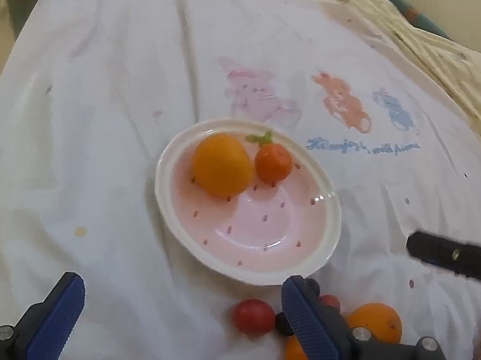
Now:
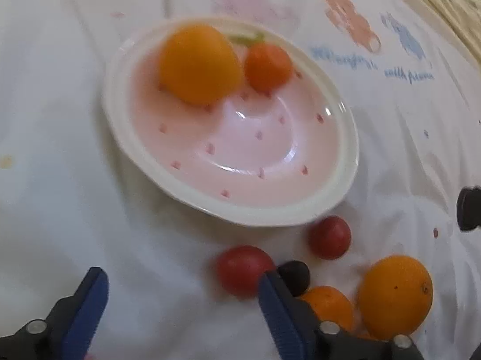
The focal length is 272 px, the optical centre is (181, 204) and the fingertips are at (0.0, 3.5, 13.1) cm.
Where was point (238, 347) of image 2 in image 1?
out of view
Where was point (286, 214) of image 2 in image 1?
[283, 276]
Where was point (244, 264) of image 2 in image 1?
[252, 312]
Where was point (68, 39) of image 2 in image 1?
[120, 132]
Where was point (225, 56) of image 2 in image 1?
[241, 159]
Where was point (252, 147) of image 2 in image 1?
[259, 228]
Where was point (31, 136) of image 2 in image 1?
[100, 214]
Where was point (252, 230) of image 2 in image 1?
[258, 288]
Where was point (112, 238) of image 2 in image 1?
[160, 293]
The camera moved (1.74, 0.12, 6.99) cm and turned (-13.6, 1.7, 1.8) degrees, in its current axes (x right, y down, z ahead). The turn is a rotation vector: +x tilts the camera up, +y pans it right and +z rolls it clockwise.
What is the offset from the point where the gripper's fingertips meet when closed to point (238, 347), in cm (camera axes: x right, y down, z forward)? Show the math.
Match in image 1: out of view, so can't triangulate
Depth ≈ 14.6 cm
Right of the camera ≈ 3.4 cm
Down from the camera ≈ 8.7 cm
Offset = (right, down, depth) - fingertips = (3.4, 8.7, 14.6) - (0.0, 3.5, 13.1) = (3.4, 5.2, 1.5) cm
Between the fingers? no
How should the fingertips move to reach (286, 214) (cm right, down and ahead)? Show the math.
Match in image 1: (283, 276)
Lens distortion: too large to triangulate
Depth ≈ 15.7 cm
Right of the camera ≈ 6.3 cm
Down from the camera ≈ 0.6 cm
Offset = (right, down, depth) - fingertips = (6.3, 0.6, 15.7) - (0.0, 3.5, 13.1) = (6.3, -2.9, 2.6) cm
Between the fingers? no
